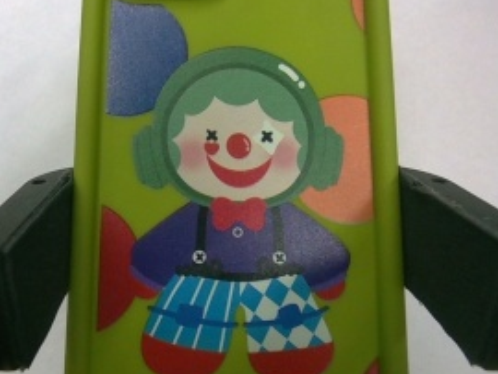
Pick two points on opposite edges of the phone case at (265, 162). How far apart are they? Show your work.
Actual size ≈ 6.8 cm
Edges: (76, 162), (395, 162)
Size in pixels = 395 - 76 = 319 px
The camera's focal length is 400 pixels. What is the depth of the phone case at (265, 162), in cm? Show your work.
Distance = focal length · actual size / size in pixels = 400 · 6.8 / 319 = 8.5 cm
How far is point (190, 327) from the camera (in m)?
0.081
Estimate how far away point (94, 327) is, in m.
0.082
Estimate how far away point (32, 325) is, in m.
0.068
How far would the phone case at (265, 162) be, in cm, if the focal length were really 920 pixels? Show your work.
Distance = focal length · actual size / size in pixels = 920 · 6.8 / 319 = 19.6 cm
